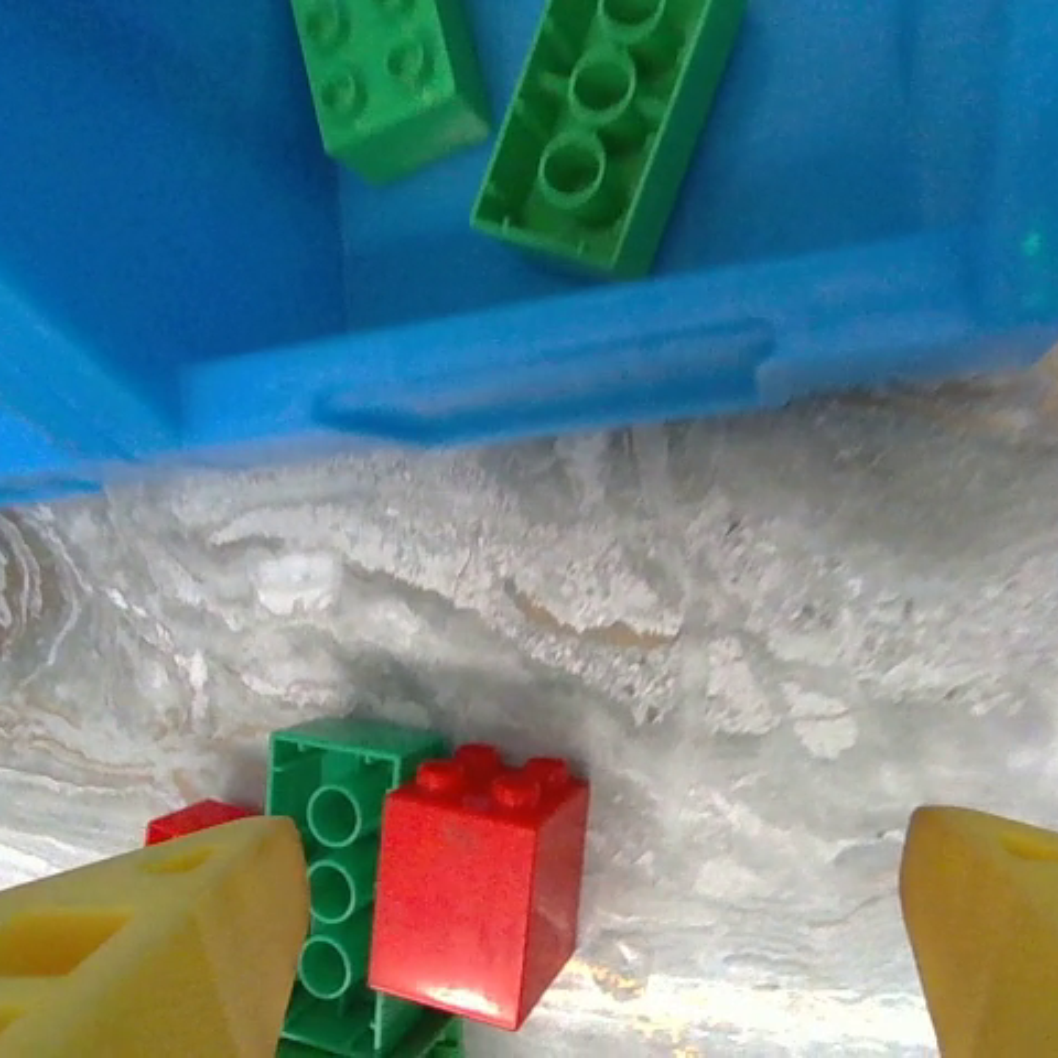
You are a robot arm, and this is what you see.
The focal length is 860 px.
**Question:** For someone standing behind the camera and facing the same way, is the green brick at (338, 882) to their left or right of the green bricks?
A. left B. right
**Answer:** A

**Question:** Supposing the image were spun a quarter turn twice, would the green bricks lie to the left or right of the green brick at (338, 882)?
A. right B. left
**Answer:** B

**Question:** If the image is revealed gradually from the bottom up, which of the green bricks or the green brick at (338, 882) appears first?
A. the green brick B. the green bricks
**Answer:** A

